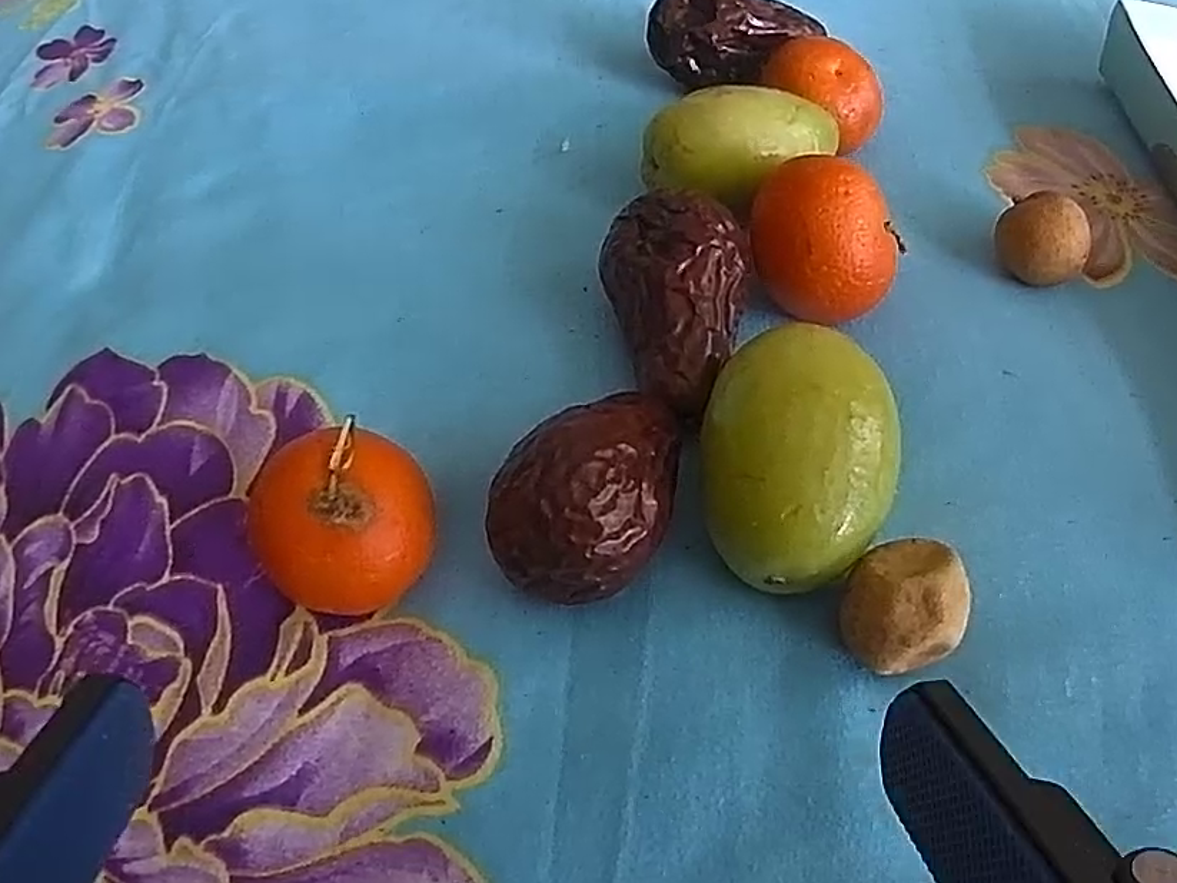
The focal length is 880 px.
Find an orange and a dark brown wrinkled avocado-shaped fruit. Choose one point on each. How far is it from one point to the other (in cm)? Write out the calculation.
Orange: pixel (339, 503), depth ≈ 15.6 cm
Dark brown wrinkled avocado-shaped fruit: pixel (578, 503), depth ≈ 15.2 cm
Gap in the image plane ≈ 4.3 cm
Depth gap = 15.6 − 15.2 = 0.4 cm
Distance = √(gap in the image plane² + depth gap²) = √(4.3² + 0.4²) = 4.3 cm
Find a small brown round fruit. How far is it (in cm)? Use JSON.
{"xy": [1047, 232], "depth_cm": 18.6}
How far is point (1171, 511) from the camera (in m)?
0.156
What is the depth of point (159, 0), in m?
0.343
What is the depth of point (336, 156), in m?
0.257
